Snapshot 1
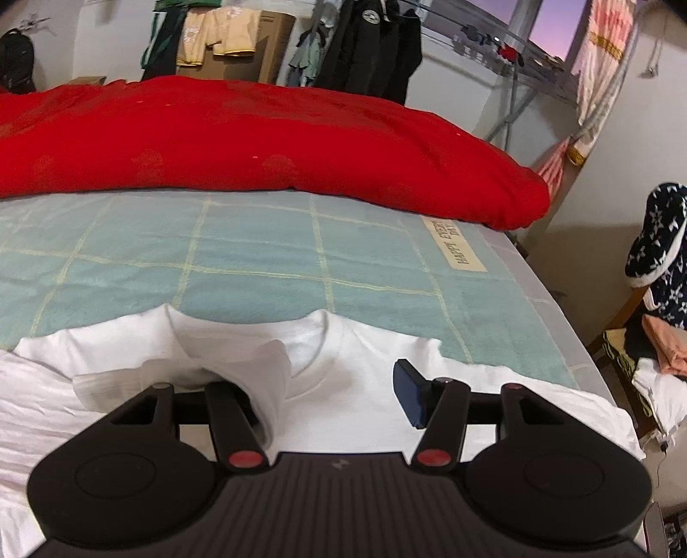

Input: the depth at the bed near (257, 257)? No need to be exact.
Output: Approx. 35 cm.
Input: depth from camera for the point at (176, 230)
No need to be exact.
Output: Approx. 34 cm.
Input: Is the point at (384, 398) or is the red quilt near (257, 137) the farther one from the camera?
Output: The red quilt near (257, 137).
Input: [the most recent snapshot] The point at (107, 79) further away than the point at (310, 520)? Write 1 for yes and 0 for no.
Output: 1
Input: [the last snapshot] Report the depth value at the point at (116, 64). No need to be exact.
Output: Approx. 123 cm.
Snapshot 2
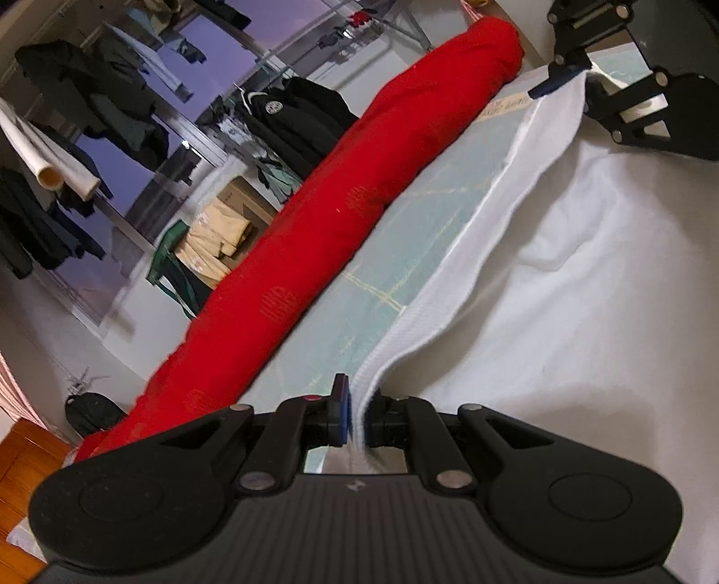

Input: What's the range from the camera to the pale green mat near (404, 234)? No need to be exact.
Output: Approx. 37 cm.
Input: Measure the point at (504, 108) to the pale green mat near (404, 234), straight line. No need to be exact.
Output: Approx. 28 cm.
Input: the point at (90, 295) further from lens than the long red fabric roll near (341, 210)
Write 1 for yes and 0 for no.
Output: 1
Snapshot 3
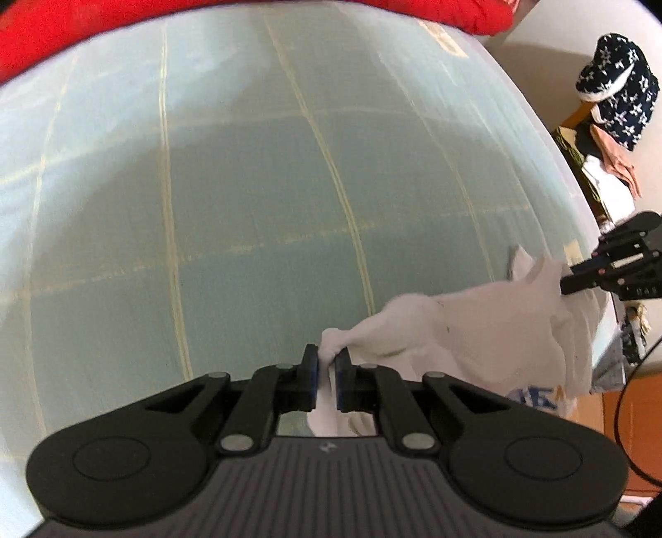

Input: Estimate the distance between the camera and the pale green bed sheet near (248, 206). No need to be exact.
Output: Approx. 23 cm.
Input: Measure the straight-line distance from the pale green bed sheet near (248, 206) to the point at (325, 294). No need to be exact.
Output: Approx. 9 cm.
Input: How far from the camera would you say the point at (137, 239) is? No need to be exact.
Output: Approx. 20 cm.
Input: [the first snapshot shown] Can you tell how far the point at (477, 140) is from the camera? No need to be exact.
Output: Approx. 59 cm.
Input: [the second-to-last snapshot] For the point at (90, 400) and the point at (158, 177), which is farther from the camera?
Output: The point at (158, 177).
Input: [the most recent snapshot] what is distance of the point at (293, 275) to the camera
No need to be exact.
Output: Approx. 23 cm.
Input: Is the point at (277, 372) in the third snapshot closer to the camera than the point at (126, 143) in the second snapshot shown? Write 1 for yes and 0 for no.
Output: 1
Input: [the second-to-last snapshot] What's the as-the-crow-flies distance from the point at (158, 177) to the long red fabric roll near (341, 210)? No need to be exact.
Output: Approx. 199 cm.
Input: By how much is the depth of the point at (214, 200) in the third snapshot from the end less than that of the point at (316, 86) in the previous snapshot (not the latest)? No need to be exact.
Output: 115 cm.
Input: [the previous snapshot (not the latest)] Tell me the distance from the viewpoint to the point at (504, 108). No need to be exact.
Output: Approx. 41 cm.
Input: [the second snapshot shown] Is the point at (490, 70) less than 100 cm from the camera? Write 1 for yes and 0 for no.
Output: 1
